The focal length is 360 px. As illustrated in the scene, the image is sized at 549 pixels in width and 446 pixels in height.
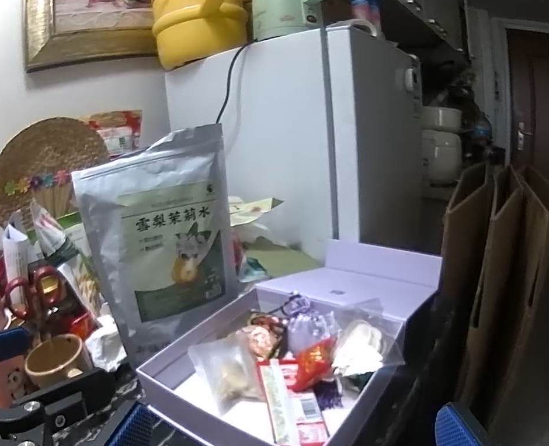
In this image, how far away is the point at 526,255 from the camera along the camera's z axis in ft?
2.123

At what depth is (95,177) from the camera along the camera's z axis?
37.5 centimetres

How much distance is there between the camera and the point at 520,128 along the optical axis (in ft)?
8.485

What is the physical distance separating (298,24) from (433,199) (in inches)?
31.70

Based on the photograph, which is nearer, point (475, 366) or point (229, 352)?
point (229, 352)

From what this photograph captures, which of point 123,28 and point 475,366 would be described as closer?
point 475,366

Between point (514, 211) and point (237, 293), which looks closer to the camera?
point (237, 293)

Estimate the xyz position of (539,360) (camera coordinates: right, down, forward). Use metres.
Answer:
(1.235, 0.569, 1.245)

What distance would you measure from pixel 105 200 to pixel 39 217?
169mm

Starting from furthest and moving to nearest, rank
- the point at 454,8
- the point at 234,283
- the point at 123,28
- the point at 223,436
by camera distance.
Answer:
1. the point at 454,8
2. the point at 123,28
3. the point at 234,283
4. the point at 223,436

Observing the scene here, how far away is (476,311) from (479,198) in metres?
0.282

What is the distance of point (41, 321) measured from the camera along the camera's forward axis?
380 millimetres

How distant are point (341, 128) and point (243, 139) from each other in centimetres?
22.8

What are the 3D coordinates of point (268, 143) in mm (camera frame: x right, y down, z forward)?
(-12, -161, 715)

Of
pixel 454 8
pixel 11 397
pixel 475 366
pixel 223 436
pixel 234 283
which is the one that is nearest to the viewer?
pixel 223 436

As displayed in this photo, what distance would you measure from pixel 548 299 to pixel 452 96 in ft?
5.295

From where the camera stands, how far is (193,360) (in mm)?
390

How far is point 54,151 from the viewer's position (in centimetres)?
57.2

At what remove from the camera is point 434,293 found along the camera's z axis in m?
0.536

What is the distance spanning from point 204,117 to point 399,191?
48.1 cm

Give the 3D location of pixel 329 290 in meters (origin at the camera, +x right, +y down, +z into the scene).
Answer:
(0.077, 0.094, 0.493)

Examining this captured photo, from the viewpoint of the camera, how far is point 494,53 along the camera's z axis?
94.37 inches

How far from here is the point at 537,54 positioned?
2.255 metres
